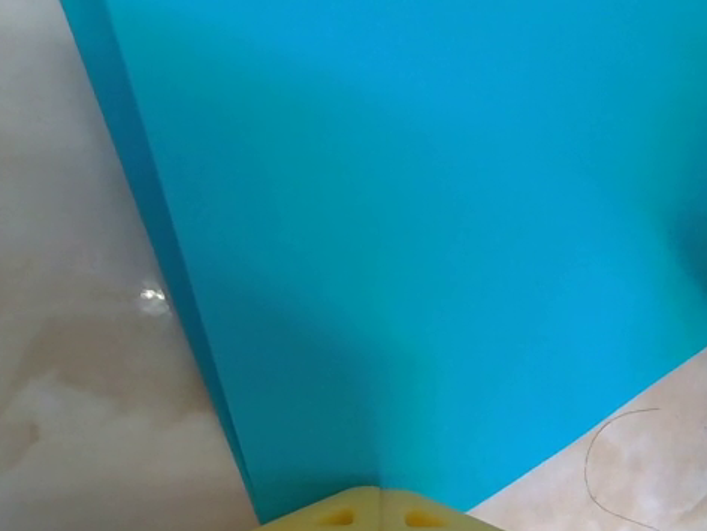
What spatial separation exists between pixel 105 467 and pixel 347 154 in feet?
0.177

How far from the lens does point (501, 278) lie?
0.336ft

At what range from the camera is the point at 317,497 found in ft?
0.288

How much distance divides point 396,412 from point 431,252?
0.026 meters

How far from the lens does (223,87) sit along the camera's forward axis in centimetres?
8.0

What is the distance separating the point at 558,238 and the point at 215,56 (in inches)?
2.65

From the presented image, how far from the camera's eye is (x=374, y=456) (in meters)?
0.091

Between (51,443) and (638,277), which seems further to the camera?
(638,277)

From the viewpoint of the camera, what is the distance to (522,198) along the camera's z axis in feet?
0.343

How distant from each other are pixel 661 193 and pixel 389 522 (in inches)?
3.60

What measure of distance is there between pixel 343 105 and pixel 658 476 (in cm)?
11.1

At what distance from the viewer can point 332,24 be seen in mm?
87

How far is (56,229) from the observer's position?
7.3 centimetres

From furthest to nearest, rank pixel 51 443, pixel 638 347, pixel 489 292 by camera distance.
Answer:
pixel 638 347, pixel 489 292, pixel 51 443

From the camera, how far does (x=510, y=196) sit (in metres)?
0.103

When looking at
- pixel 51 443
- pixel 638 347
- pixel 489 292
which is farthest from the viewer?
pixel 638 347

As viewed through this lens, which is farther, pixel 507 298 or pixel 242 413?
pixel 507 298

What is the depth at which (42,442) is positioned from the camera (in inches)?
2.82

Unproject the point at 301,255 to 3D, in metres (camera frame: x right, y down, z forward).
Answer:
(-0.007, -0.001, 0.085)

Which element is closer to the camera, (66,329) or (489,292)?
(66,329)

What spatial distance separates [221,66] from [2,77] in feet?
0.083

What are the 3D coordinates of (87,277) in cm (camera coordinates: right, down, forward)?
(-3.3, 0.2, 7.4)

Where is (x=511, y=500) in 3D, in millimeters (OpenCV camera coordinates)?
(30, 45, 109)
